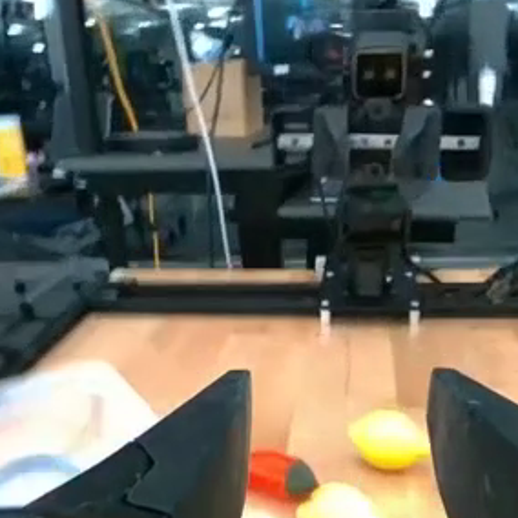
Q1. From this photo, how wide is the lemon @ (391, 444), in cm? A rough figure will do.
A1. 5 centimeters

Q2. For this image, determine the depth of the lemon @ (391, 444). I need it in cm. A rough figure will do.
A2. 44 centimeters

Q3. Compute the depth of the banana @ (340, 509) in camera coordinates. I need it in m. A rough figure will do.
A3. 0.38 meters

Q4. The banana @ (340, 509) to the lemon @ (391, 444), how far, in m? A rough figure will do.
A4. 0.08 meters

